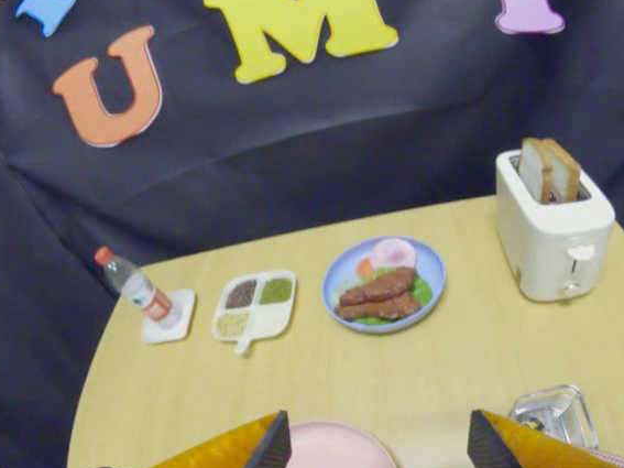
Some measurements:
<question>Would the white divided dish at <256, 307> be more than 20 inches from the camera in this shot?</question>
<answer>yes</answer>
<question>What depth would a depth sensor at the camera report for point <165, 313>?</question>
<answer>24.7 inches</answer>
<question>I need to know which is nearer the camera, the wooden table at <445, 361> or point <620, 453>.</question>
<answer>point <620, 453></answer>
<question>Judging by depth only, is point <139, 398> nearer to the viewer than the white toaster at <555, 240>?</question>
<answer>no</answer>
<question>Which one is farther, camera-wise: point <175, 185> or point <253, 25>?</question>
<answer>point <175, 185></answer>
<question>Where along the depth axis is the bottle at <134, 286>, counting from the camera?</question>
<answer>22.5 inches</answer>
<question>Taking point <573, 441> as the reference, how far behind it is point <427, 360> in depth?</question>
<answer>7.4 inches</answer>
